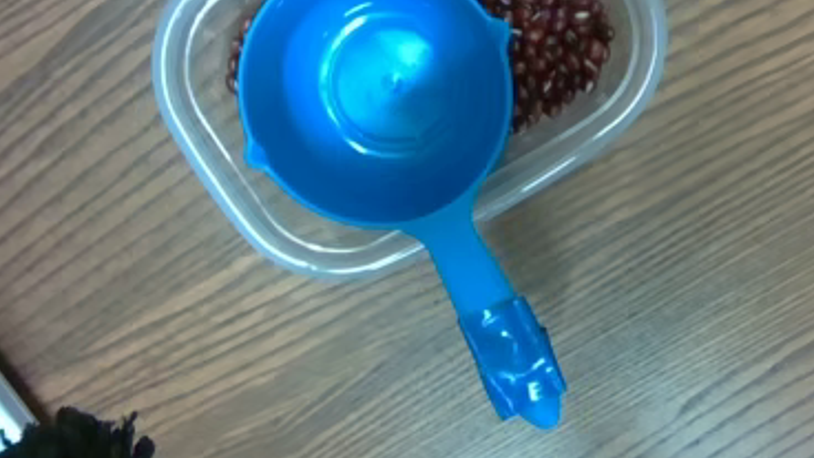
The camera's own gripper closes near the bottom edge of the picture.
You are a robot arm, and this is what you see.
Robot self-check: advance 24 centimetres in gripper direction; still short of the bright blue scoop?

nope

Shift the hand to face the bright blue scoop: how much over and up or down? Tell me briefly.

Slide 4.0 centimetres to the left and 0.0 centimetres up.

